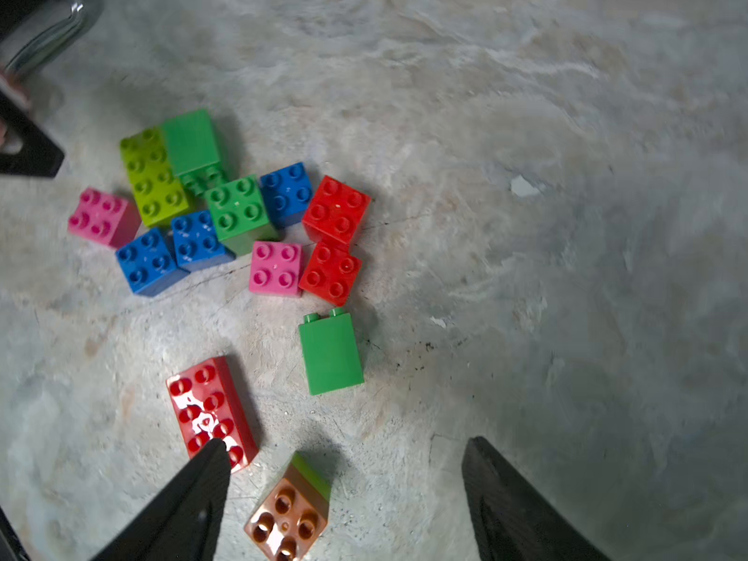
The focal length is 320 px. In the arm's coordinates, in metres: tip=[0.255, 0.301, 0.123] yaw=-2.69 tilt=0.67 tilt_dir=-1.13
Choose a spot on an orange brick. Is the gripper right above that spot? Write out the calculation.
Orange brick: at (287, 516)
Going straight down, the gripper lands at: (339, 396)
Error right in the image ~ -0.026 m
Error up in the image ~ -0.050 m
Image right, in the arm's axes = (cos(yaw), sin(yaw)) = (cos(-2.69), sin(-2.69)) = (-0.900, -0.436)
Image up, in the arm's axes = (-sin(yaw), cos(yaw)) = (0.436, -0.900)
Move = error right * image right + error up * image up = -0.026 * (-0.900, -0.436) + (-0.050) * (0.436, -0.900) = (0.002, 0.056) m
Goal = tip + move = (0.255, 0.301) + (0.002, 0.056) = (0.257, 0.357) m
Length of the move = sqrt(0.002**2 + 0.056**2) = 0.056 m
Lined up (within 0.02 m)? 0.056 >= 0.02, so no
